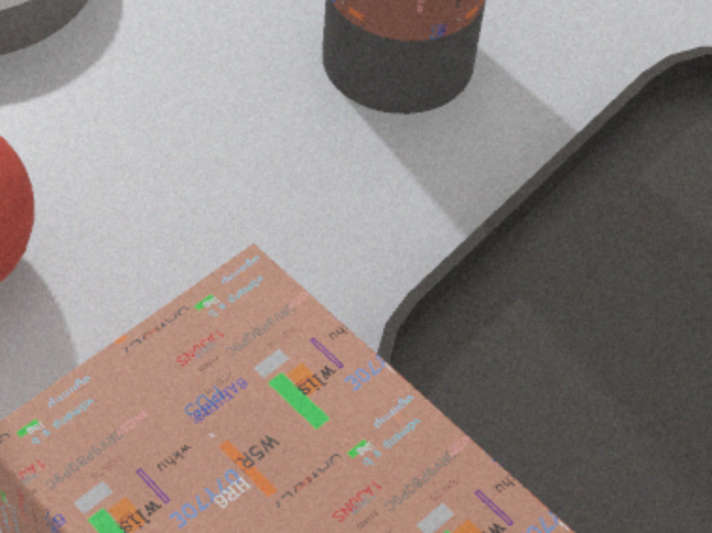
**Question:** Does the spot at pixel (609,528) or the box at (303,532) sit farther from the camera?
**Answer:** The spot at pixel (609,528)

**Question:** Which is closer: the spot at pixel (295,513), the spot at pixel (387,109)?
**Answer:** The spot at pixel (295,513)

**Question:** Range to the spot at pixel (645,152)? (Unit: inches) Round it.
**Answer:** 23 in

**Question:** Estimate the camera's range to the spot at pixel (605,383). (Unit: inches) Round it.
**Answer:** 20 in

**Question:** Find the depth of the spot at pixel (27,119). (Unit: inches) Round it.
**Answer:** 22 in

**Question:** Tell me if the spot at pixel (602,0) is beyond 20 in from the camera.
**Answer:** Yes

